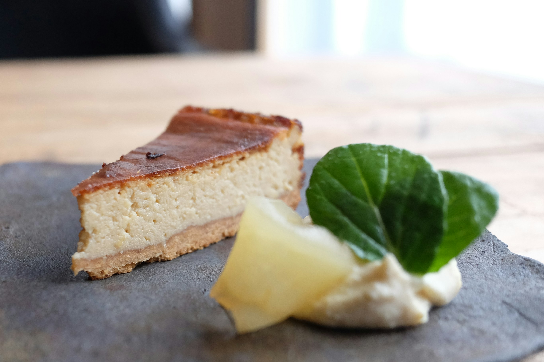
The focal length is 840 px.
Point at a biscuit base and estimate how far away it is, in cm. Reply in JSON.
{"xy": [170, 245], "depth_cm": 27.8}
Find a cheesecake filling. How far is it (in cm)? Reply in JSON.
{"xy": [184, 199], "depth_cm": 28.0}
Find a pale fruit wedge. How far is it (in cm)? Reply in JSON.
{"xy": [279, 266], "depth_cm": 22.5}
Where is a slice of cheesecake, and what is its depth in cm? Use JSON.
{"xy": [184, 189], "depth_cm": 27.8}
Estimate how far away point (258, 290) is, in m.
0.225
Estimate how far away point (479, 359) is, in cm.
20.7
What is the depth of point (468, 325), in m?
0.220
